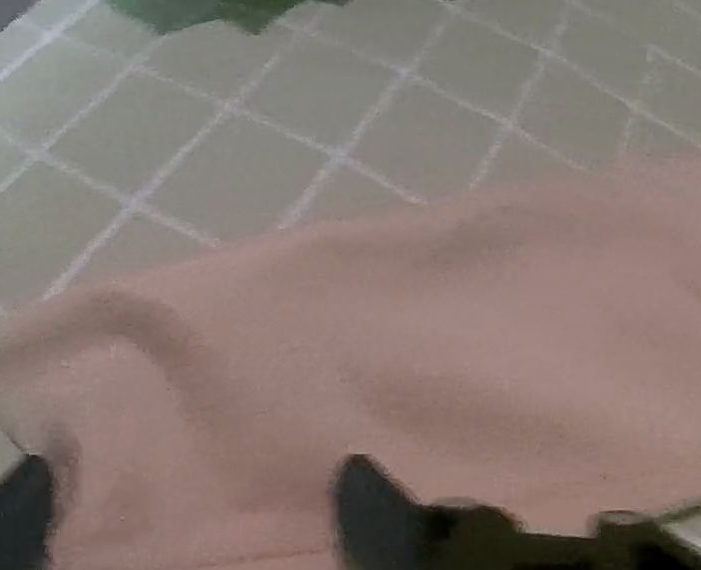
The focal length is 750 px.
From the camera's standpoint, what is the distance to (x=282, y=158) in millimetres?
222

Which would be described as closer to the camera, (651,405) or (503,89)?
(651,405)

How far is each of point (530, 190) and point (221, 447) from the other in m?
0.122

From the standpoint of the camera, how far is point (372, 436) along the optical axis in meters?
0.176

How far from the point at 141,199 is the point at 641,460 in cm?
15.7

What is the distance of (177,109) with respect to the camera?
0.227 meters

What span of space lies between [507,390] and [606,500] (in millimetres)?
38

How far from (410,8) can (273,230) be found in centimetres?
11.7

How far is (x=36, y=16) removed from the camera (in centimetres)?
24.3

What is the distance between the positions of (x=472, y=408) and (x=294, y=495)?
0.162 feet

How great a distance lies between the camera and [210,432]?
16.9 centimetres

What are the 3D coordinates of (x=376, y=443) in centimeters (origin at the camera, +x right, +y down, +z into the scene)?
(0.7, 3.7, 17.6)

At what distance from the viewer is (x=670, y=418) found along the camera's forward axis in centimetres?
19.6

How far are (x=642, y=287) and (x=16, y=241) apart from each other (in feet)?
0.602

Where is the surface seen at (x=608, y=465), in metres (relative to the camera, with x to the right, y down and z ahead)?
(0.069, 0.046, 0.185)

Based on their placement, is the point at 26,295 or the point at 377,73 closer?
the point at 26,295

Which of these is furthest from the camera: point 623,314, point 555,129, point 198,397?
point 555,129

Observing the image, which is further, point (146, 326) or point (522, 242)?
point (522, 242)

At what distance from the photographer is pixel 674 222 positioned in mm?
235

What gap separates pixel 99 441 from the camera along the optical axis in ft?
0.537

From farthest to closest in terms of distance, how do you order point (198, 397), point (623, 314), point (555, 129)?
point (555, 129)
point (623, 314)
point (198, 397)

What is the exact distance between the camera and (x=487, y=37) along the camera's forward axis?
267 millimetres

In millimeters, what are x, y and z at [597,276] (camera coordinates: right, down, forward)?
(74, -2, 214)
